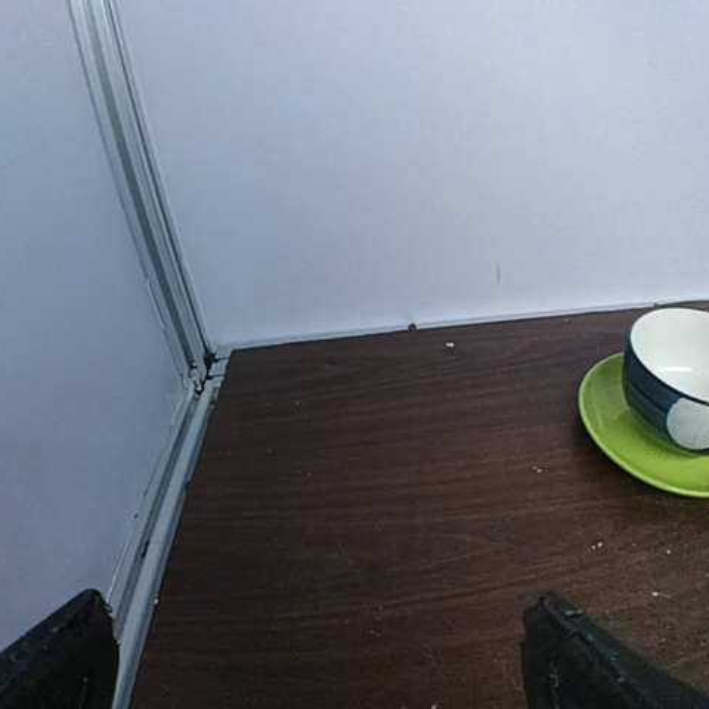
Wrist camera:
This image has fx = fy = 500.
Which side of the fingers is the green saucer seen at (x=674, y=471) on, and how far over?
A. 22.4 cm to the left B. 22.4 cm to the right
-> B
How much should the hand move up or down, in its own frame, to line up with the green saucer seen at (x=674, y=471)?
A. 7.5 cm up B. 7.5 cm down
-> B
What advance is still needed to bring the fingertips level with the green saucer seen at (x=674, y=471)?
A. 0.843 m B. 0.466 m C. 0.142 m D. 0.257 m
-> C
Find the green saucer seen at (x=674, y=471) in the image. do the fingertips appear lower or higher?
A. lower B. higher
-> A
